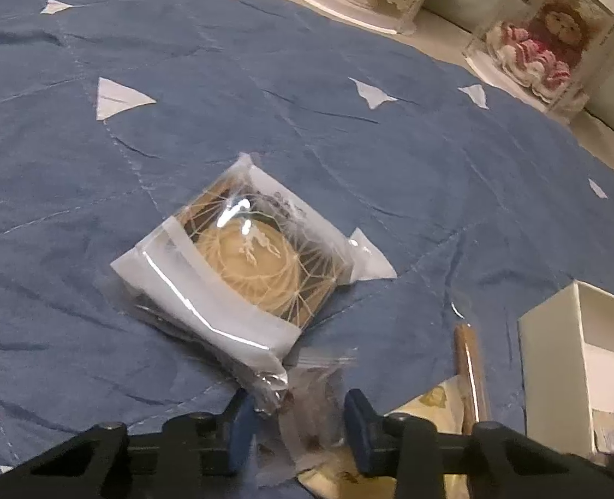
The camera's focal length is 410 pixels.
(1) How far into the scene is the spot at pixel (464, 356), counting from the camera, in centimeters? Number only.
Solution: 19.5
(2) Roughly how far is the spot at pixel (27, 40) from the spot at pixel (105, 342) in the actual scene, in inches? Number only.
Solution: 9.0
